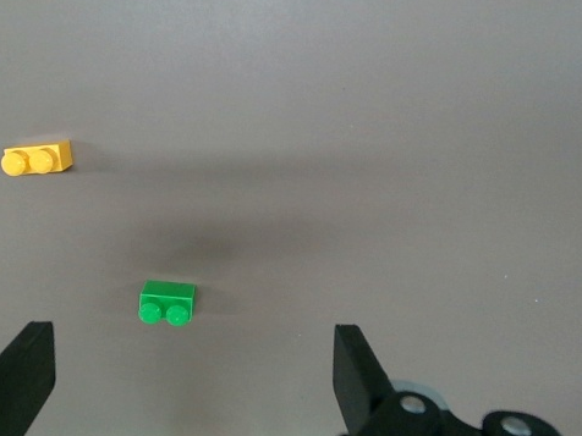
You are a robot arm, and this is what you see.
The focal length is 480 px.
How far should I advance the hand so its fingertips are level with the green two-stud brick near [164, 299]? I need it in centimetres. Round it.
39
Looking at this wrist-camera photo, should the end effector go up or down to be pointed right at the yellow block near [49, 156]?
up
In image terms, is the yellow block near [49, 156] left of the end effector? (Y/N)
Y
How much does the wrist need to advance for the fingertips to be even with the yellow block near [49, 156]? I need it in centimetres. Round it.
36
What direction, left or right, puts the gripper in line with the green two-stud brick near [164, 299]?
left
